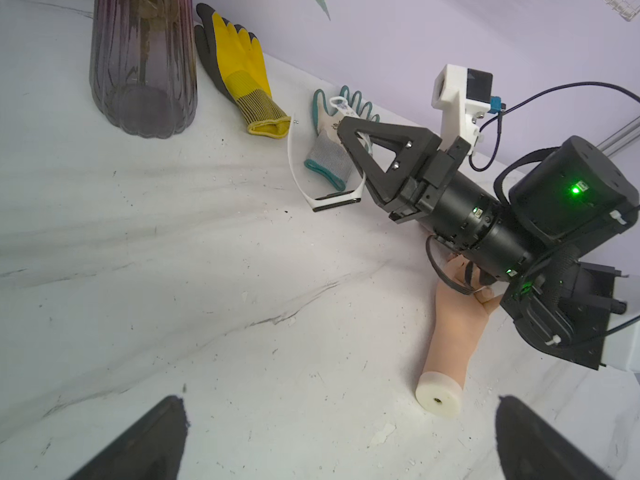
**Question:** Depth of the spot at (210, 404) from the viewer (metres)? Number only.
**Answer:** 0.278

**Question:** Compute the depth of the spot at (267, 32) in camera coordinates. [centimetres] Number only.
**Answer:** 54.8

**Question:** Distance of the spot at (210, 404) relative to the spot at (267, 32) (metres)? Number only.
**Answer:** 0.541

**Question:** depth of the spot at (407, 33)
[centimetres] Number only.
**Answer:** 54.0

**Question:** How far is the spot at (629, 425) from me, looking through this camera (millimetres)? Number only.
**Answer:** 490

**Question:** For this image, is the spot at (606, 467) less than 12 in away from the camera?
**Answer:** No.

